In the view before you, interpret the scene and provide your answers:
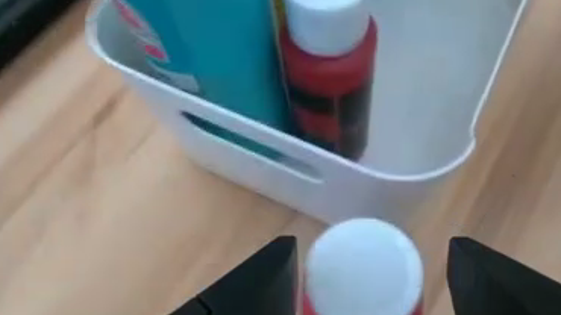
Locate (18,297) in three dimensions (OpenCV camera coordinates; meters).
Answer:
(-0.111, 0.060, 0.219)

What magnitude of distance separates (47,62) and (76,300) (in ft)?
0.44

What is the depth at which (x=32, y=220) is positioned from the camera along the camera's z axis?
0.24 metres

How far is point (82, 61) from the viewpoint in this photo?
0.28 metres

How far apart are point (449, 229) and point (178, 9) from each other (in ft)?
0.47

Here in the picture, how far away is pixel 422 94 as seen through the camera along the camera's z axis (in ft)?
0.80

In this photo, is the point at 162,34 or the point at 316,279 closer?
the point at 316,279

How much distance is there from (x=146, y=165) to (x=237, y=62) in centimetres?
10.1

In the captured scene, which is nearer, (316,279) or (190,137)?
(316,279)

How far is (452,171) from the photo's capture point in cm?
14.0

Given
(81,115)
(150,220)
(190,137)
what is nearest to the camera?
(190,137)

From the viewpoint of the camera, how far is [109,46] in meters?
0.18

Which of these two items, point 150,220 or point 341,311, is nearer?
point 341,311

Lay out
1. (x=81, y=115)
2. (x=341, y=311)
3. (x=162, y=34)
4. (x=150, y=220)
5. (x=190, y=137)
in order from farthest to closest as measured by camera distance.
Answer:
(x=81, y=115)
(x=150, y=220)
(x=190, y=137)
(x=162, y=34)
(x=341, y=311)

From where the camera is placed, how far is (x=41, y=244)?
0.753 feet

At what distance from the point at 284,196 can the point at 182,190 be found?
0.05 metres

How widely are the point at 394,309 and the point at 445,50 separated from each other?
0.609 feet

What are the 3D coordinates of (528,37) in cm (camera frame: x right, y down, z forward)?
(13.5, -6.6, 25.6)

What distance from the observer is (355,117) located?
0.19m

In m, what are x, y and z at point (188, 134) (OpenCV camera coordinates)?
(-0.035, -0.009, 0.197)

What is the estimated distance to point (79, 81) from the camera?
0.27 m

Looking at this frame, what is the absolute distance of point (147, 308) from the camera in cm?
21.0

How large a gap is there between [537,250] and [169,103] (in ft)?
0.53
